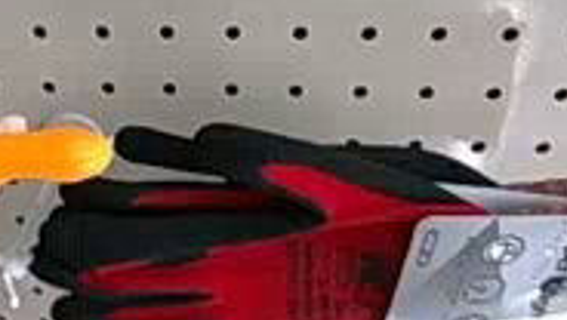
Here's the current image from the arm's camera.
[INFO] the spot at (525, 167) or the spot at (81, 263) farther away: The spot at (525, 167)
[INFO] estimated depth of the spot at (334, 115): 31.9 centimetres
[INFO] depth of the spot at (35, 115): 31.0 centimetres
[INFO] the spot at (389, 318) depth from viewpoint: 26.8 centimetres
[INFO] shallower of the spot at (155, 87) and the spot at (38, 253): The spot at (38, 253)
